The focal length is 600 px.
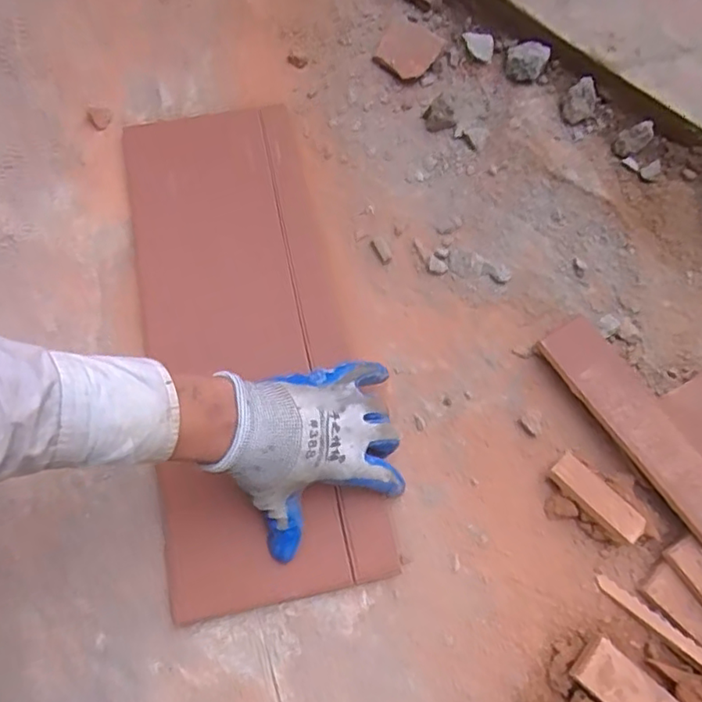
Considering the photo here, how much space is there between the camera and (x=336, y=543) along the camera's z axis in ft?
1.646

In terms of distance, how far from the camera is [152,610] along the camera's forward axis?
1.600 ft

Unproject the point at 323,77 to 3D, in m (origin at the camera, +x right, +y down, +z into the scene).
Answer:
(-0.032, -0.319, 0.700)

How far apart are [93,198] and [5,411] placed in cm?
38.0

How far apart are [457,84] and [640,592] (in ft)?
1.866

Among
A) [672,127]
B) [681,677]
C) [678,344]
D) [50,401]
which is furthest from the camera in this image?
[672,127]

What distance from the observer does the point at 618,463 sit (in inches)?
21.59

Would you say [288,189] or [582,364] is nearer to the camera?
[582,364]

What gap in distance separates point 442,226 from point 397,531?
1.035ft

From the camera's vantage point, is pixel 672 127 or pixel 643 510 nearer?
pixel 643 510

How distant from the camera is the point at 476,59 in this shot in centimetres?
71.1

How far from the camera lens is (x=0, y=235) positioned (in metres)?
0.598

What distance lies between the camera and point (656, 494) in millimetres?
532

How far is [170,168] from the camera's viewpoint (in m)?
0.635

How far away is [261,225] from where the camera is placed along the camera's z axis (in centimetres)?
60.4

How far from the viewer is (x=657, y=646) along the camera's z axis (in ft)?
1.613

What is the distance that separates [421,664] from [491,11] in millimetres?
700

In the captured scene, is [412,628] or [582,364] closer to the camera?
[412,628]

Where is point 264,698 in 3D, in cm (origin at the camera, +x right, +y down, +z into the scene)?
(-6.8, 27.2, 47.0)

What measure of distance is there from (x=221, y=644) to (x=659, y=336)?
1.605ft

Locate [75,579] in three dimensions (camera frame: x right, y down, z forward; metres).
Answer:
(-0.225, 0.187, 0.491)

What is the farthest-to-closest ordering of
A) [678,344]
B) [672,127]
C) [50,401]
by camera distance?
[672,127], [678,344], [50,401]

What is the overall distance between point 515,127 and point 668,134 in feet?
0.540
